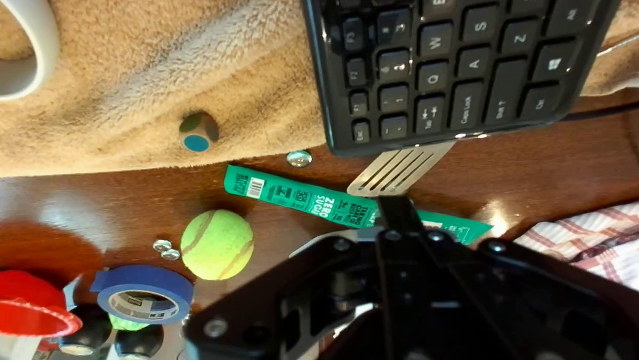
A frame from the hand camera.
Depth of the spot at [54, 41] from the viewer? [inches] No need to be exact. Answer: 8 in.
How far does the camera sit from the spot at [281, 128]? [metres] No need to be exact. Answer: 0.25 m.
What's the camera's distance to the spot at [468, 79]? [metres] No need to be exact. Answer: 0.18 m.
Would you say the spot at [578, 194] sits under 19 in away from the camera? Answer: Yes.
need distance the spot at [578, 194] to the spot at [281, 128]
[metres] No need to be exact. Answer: 0.28 m.
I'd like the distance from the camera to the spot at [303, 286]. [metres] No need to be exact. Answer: 0.10 m.
